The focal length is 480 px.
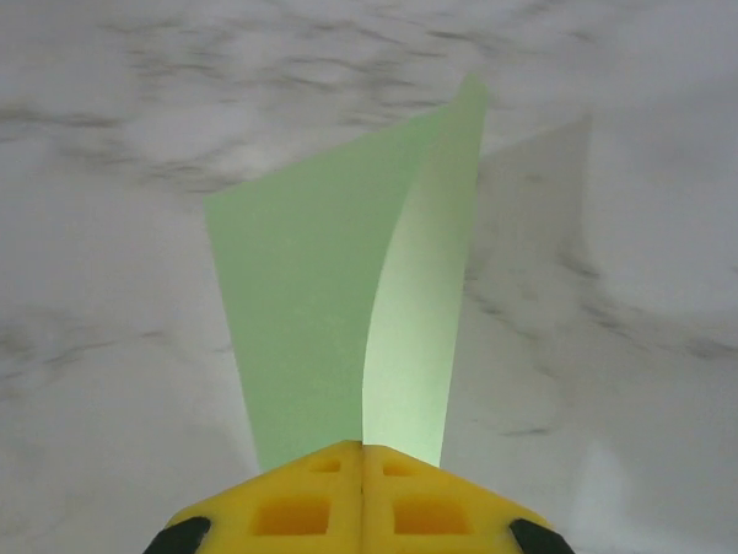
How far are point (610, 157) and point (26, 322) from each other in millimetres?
287

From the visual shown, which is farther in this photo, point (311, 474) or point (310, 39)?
point (310, 39)

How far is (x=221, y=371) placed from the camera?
0.707ft

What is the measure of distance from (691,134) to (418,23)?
4.39 inches

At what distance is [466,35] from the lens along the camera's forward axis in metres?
0.194

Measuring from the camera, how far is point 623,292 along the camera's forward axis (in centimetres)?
17.2

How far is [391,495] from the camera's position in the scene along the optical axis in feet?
0.229

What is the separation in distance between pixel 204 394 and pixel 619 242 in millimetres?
182

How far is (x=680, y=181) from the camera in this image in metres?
0.170

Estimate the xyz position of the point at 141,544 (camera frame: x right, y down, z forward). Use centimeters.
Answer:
(-10.7, 12.6, 22.2)

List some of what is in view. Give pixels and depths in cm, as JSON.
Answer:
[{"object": "paper plane", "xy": [317, 306], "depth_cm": 20.2}]

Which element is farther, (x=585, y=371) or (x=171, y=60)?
(x=171, y=60)

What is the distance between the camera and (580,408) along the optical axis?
0.570 feet

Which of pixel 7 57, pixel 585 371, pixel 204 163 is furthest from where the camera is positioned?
pixel 7 57

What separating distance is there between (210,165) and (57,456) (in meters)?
0.167

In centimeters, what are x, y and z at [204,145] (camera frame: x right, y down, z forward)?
(-7.7, -6.2, 22.6)

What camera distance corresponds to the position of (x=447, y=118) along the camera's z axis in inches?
7.64

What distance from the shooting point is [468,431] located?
0.184 metres
